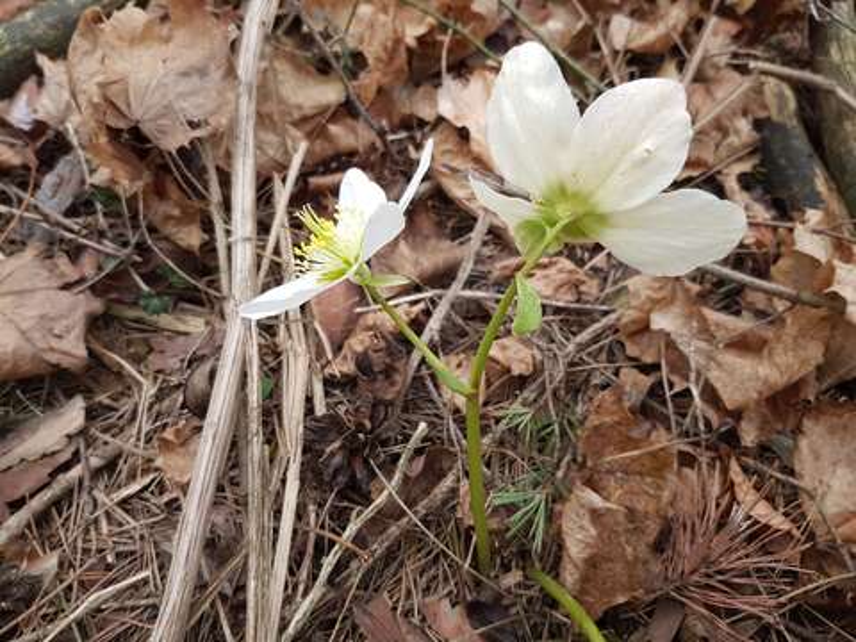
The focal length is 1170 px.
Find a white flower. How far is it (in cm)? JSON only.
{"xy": [600, 168], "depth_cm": 29.3}
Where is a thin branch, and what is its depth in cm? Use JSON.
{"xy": [774, 289], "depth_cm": 38.3}
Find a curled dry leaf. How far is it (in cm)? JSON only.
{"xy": [616, 505], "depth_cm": 34.6}
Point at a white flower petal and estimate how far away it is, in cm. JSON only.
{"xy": [530, 118], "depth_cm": 29.2}
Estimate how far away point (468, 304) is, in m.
0.413
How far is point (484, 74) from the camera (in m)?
0.456
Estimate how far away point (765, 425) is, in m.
0.371
